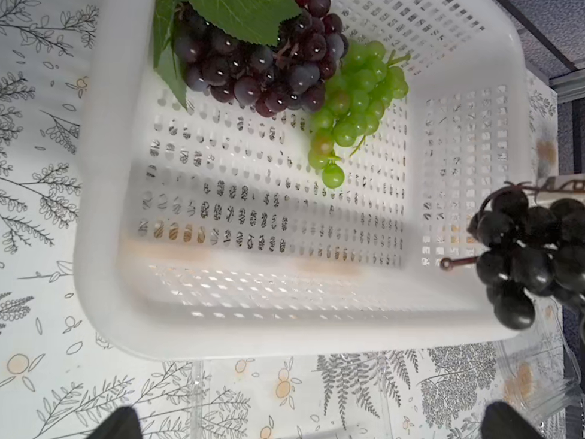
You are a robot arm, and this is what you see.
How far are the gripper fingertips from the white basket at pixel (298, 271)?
Around 22.5 cm to the white basket at pixel (298, 271).
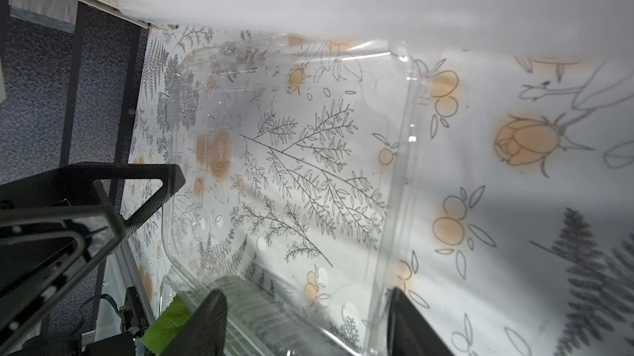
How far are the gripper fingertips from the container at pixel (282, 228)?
Around 10.7 cm to the container at pixel (282, 228).
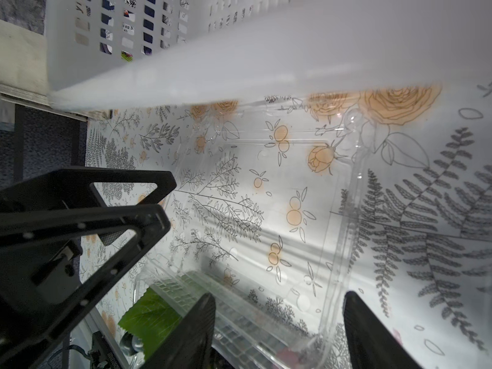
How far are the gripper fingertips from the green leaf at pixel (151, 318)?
Around 11.8 cm to the green leaf at pixel (151, 318).
